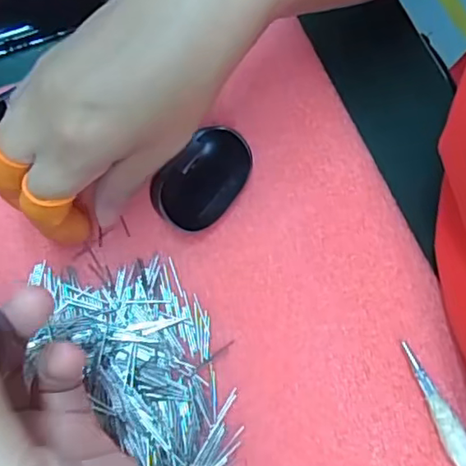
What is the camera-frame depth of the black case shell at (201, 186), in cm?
30.2
